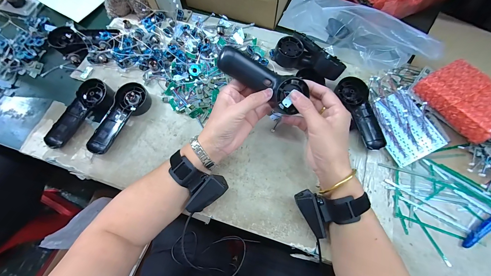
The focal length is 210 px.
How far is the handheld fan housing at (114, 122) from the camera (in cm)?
40.3
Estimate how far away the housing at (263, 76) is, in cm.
32.3
